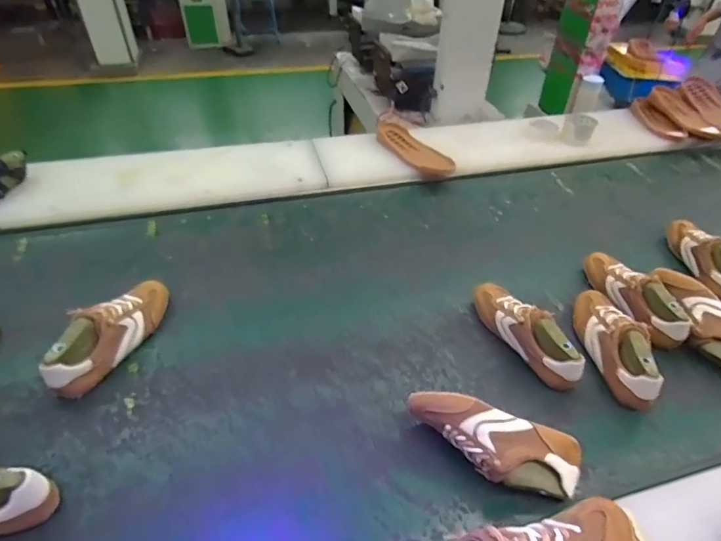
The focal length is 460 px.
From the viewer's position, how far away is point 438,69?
1.39 meters

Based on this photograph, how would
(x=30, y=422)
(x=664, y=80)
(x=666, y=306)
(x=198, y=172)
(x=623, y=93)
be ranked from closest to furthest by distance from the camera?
1. (x=30, y=422)
2. (x=666, y=306)
3. (x=198, y=172)
4. (x=664, y=80)
5. (x=623, y=93)

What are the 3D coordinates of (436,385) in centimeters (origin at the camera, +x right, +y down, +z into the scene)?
(13.0, 19.4, 76.7)

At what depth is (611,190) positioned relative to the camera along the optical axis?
3.992ft

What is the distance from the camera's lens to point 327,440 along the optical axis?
67.5cm

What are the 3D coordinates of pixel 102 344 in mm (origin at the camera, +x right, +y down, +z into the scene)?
(-417, 119, 751)

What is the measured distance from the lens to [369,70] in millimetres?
1925

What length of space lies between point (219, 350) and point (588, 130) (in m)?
1.24

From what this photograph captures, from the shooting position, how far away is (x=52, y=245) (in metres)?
1.03

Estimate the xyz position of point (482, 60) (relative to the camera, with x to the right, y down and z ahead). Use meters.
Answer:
(0.374, -0.643, 1.382)

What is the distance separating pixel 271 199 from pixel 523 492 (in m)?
0.86

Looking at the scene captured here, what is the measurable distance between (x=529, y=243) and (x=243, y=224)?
2.264 ft

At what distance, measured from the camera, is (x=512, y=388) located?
78.2 cm

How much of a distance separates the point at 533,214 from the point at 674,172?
53.2 cm

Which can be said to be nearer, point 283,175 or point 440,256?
point 440,256

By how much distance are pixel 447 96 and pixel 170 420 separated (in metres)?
1.19

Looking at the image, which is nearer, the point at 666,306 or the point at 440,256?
the point at 666,306

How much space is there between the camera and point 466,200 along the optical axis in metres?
1.17

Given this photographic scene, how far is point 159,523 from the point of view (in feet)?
1.97

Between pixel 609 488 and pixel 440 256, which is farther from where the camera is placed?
pixel 440 256

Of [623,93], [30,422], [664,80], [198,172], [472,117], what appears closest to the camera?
[30,422]

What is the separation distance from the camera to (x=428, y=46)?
146.1cm

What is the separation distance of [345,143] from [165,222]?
20.96 inches
